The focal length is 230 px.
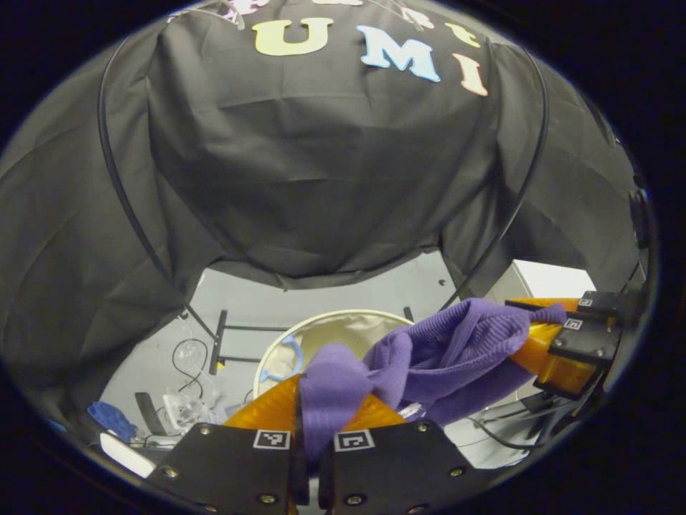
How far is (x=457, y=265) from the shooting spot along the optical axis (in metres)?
1.099

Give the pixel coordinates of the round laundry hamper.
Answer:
(345,319)

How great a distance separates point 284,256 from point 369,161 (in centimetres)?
53.5

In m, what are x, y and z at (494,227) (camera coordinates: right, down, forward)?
(0.740, -0.160, 0.925)

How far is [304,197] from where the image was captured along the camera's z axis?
0.724 metres

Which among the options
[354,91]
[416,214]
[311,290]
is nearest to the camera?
[354,91]

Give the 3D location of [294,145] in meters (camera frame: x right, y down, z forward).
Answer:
(-0.133, -0.383, 0.601)

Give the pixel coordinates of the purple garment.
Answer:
(424, 357)

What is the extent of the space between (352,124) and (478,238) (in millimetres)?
817

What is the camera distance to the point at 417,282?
110.3 centimetres

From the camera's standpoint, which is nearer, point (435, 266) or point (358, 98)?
point (358, 98)

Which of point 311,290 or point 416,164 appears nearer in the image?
point 416,164

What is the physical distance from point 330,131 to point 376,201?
30.4 cm

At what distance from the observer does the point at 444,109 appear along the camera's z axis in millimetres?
551

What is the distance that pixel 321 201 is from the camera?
2.421 ft

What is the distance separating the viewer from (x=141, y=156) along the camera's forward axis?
593mm

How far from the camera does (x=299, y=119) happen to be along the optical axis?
540mm

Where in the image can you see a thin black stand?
(216, 347)

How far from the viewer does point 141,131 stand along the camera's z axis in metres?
0.528

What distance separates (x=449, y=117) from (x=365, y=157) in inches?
14.13
